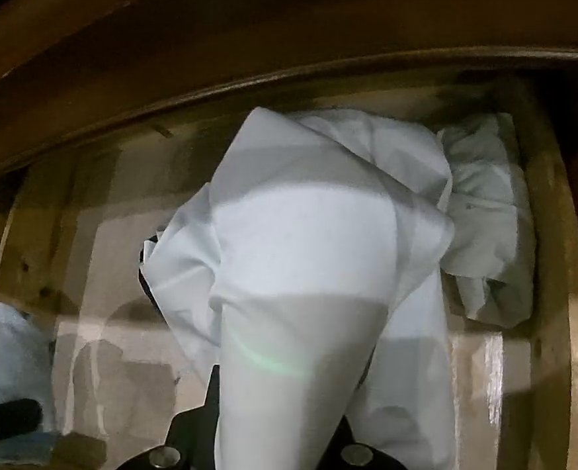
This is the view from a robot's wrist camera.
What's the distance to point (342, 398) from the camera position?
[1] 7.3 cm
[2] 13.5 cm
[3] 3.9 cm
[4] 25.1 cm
1
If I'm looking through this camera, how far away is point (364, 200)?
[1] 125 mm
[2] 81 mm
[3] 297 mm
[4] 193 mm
2
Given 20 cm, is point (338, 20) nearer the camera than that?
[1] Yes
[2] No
1
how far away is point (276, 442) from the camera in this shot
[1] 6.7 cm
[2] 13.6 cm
1
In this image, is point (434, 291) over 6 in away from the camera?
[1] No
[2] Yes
1
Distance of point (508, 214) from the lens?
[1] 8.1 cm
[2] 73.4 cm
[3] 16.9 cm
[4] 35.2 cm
3
